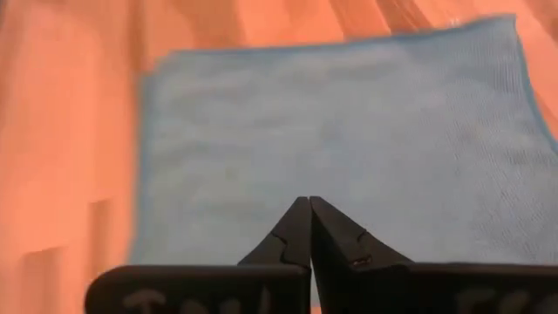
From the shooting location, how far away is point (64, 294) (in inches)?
7.14

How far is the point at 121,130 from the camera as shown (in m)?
0.227

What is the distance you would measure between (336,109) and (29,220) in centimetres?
24.1

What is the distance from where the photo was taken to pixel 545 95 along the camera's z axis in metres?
0.224

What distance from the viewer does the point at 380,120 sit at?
0.722ft

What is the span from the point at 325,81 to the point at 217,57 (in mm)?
98

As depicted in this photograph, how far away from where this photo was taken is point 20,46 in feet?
0.879

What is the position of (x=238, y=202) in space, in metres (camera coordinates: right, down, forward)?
(-0.028, 0.031, 0.200)

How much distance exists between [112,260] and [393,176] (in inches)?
7.92

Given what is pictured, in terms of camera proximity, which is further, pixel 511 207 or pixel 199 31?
pixel 199 31

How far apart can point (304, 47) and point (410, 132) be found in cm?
11.6

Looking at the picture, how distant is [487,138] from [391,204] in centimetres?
9.3

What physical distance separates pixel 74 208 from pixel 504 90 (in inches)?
13.51

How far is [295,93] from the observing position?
23.4 centimetres

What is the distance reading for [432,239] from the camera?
185 millimetres

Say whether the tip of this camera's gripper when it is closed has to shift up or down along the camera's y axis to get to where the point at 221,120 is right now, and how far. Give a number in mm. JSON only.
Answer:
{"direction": "up", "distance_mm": 48}

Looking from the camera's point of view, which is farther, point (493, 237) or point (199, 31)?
point (199, 31)

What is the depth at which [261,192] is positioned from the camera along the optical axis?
0.202m

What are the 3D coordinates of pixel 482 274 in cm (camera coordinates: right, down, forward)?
(2.6, 1.5, 3.6)

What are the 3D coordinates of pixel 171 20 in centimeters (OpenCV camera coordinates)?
(-10.3, -13.2, 27.2)

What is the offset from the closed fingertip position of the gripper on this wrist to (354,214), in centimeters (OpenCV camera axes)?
(4.1, 1.9, 8.4)

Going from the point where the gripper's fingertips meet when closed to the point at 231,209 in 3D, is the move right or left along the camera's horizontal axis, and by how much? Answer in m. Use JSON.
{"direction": "left", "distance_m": 0.043}

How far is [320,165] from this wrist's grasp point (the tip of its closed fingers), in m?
0.102

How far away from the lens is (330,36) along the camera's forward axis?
25.6cm

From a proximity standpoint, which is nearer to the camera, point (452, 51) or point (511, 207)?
point (511, 207)
